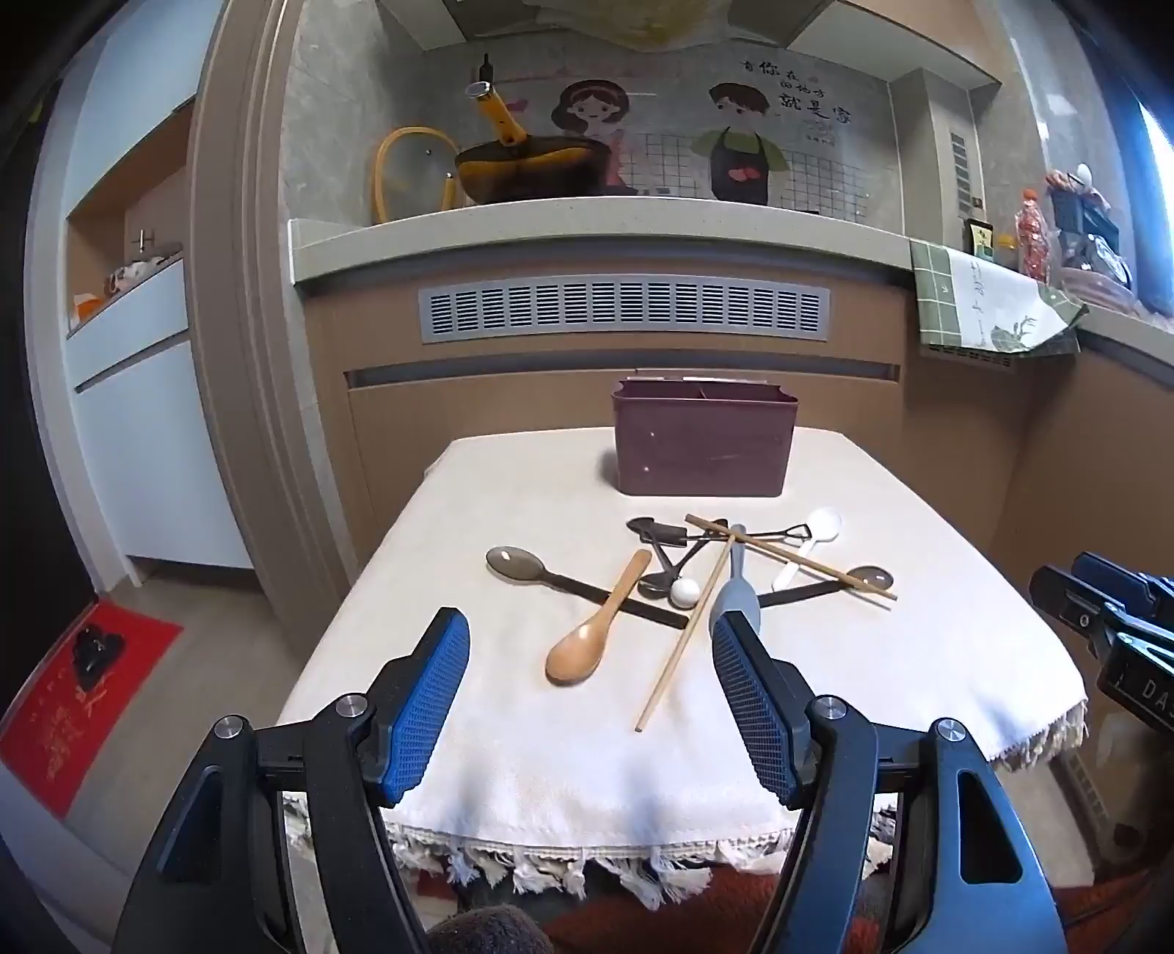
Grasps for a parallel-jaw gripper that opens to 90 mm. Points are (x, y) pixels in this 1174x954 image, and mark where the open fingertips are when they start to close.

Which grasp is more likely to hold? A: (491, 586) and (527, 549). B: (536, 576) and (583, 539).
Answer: A

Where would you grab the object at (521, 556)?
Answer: [[489, 594], [528, 543]]

